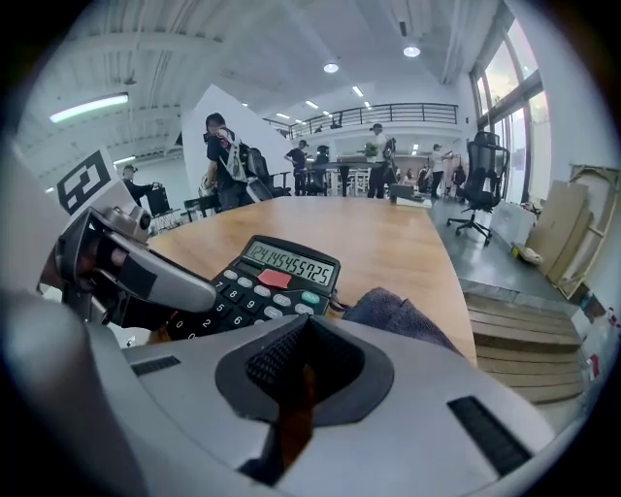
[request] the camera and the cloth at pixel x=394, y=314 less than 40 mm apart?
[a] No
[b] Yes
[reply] a
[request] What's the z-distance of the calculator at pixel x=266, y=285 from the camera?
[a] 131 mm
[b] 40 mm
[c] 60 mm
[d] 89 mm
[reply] a
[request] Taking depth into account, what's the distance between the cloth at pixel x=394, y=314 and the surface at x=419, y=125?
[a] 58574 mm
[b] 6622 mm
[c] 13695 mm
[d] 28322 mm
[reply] b
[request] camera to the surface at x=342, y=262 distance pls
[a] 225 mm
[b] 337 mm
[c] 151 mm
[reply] a
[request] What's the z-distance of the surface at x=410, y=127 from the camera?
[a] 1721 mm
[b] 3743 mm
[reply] b
